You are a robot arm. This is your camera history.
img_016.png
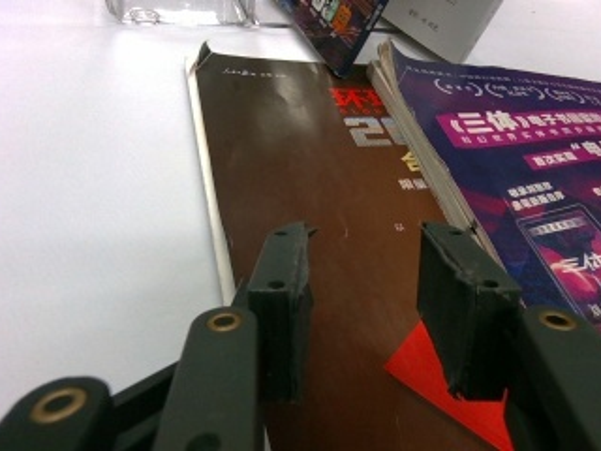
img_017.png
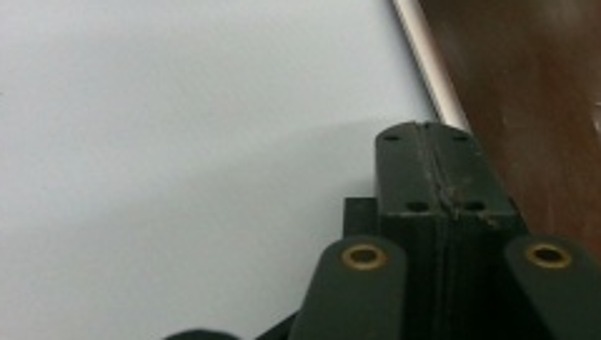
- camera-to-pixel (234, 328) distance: 100 mm
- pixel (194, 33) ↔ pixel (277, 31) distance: 18 mm
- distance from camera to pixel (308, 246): 106 mm
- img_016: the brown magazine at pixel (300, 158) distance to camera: 174 mm
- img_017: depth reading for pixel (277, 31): 124 mm
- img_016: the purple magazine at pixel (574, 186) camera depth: 176 mm
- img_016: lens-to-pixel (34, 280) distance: 127 mm
